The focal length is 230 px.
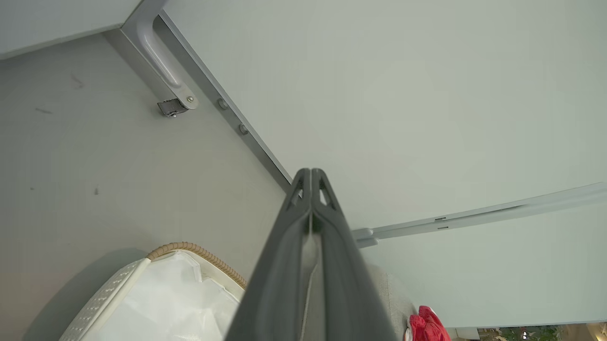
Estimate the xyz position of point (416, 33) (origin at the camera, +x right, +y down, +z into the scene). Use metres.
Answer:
(0.227, -0.264, 0.469)

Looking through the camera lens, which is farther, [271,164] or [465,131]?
[271,164]

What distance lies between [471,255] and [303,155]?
77.8 cm

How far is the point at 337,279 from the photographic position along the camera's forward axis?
2.34 inches

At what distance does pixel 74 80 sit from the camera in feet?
1.323

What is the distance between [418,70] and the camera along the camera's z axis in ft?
1.686

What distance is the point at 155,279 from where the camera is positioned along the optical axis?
35.8cm

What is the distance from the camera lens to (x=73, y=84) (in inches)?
15.81

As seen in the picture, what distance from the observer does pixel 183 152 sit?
0.562m

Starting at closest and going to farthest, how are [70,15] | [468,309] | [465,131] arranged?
[70,15]
[465,131]
[468,309]

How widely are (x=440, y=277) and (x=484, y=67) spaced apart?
922mm

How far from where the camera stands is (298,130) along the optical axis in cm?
67.1

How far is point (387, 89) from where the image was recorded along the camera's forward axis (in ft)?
1.817

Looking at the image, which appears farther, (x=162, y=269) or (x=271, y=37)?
(x=271, y=37)

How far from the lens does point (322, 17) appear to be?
48.3 centimetres

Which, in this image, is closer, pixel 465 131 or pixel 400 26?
pixel 400 26

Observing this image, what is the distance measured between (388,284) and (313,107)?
0.503 meters

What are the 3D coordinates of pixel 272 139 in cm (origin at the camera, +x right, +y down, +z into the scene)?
(-9.9, -6.8, 71.0)

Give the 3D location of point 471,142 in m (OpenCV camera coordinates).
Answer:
(0.434, -0.050, 0.600)

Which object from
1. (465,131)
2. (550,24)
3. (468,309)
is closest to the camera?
(550,24)

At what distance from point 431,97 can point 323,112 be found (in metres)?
0.262

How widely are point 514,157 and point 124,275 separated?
869 millimetres

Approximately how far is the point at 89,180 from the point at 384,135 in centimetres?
64.9
